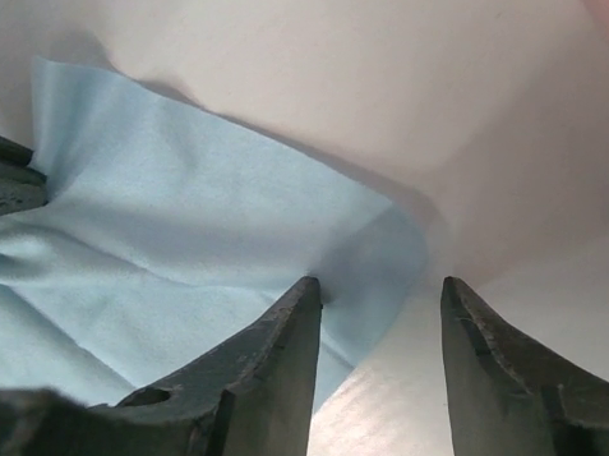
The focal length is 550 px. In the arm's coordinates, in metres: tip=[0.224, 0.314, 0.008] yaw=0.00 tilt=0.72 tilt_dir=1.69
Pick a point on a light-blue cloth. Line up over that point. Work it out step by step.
Light-blue cloth: at (72, 295)
Spot straight below the gripper: (381, 283)
Offset right in the image ≈ -0.093 m
Offset up in the image ≈ -0.006 m
Image right, in the arm's axes = (cos(yaw), sin(yaw)) = (cos(0.00), sin(0.00)) = (1.000, 0.000)
Image up, in the arm's axes = (-sin(yaw), cos(yaw)) = (0.000, 1.000)
Move = offset right · image right + offset up · image up = -0.093 · (1.000, 0.000) + (-0.006) · (0.000, 1.000) = (-0.093, -0.006) m
Goal = tip + move = (0.224, 0.314) + (-0.093, -0.006) = (0.131, 0.308) m
Length of the move = √((-0.093)² + (-0.006)²) = 0.093 m
Already lined up (within 0.02 m)? 0.093 ≥ 0.02, so no
